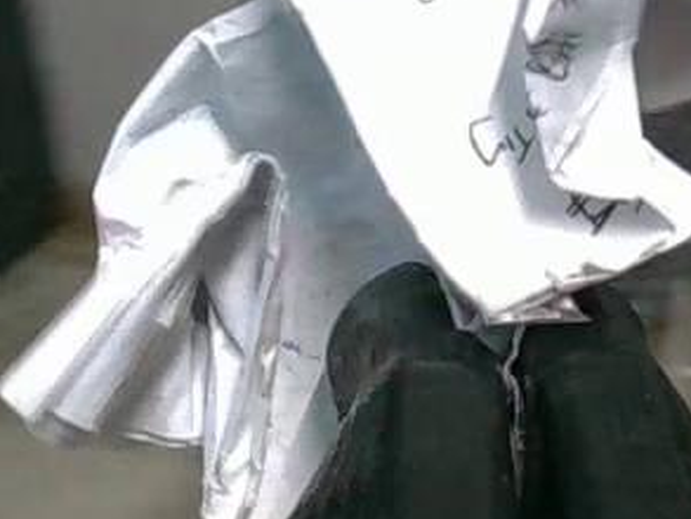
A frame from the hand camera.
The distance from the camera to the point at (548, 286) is 8.1 centimeters.
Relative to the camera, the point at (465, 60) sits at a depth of 9.7 centimeters.
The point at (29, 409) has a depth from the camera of 11.4 centimeters.
